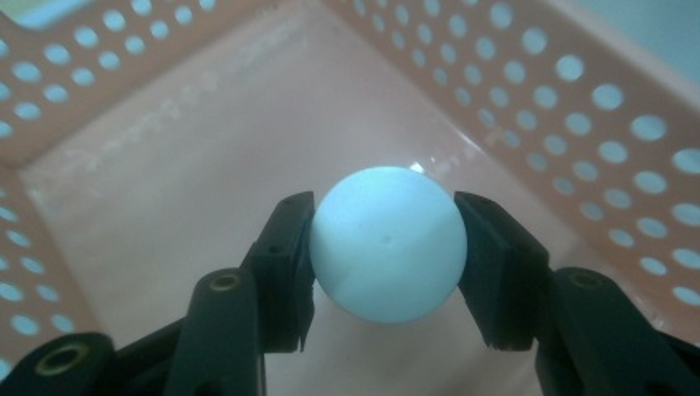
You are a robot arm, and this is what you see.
<question>The white ball — how wide is it in reality?</question>
<answer>34 millimetres</answer>
